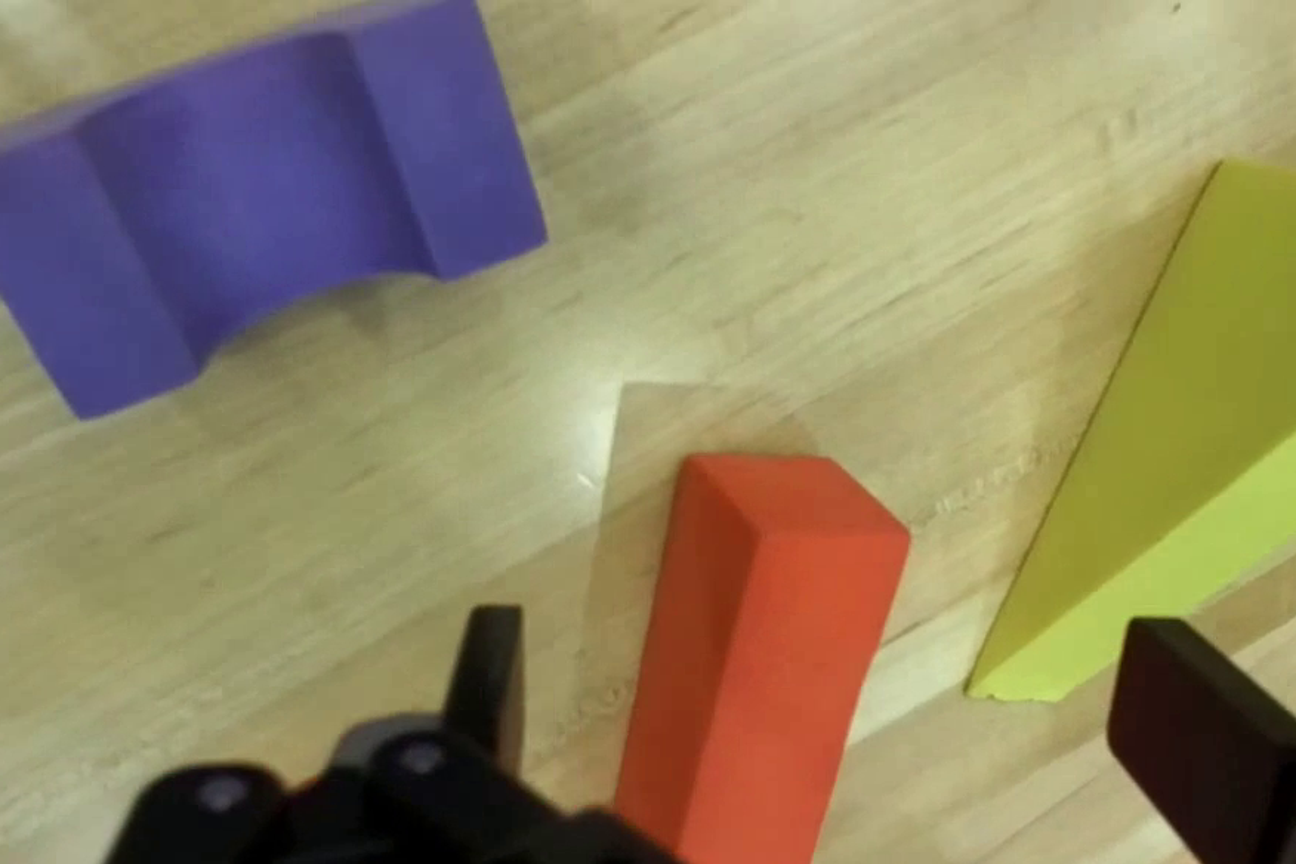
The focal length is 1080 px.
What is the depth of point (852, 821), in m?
0.316
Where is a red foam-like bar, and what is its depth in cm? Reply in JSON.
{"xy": [767, 667], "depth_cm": 22.0}
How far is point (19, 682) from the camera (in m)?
0.211
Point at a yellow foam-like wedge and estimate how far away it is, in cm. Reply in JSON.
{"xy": [1253, 383], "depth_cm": 23.4}
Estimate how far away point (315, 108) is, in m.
0.160
